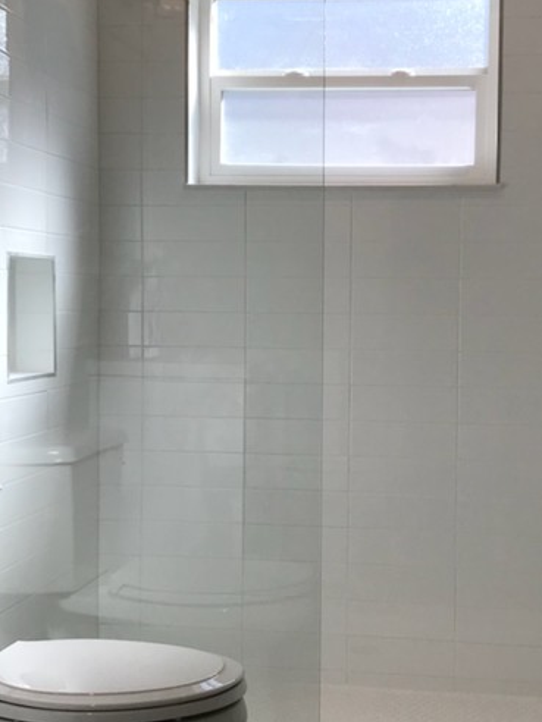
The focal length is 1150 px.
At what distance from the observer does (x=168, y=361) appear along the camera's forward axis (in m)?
2.42

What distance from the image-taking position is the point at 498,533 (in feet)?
10.8

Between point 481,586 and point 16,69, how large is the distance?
192 cm

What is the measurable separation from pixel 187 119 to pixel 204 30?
19 cm

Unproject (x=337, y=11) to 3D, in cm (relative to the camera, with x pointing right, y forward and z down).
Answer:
(20, 339, -104)

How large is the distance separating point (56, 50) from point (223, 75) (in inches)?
14.2

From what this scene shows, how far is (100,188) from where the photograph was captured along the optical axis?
244 centimetres

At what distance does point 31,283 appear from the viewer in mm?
2469

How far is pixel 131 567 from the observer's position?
2450mm

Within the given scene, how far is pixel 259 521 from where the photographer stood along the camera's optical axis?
242 cm

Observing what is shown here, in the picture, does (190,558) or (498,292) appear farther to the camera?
(498,292)

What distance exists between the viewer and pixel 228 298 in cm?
239

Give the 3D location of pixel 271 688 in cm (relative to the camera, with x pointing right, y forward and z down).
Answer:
(0, 242, 69)

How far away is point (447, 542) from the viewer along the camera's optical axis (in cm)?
333

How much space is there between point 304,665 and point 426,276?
1283 millimetres

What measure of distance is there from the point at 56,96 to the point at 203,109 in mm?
310

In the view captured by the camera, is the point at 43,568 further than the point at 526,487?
No

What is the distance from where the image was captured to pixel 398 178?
10.9 feet

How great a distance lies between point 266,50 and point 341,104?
1057 millimetres

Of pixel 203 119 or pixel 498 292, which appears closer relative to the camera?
pixel 203 119

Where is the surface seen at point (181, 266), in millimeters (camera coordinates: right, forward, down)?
(-186, 2403, -198)
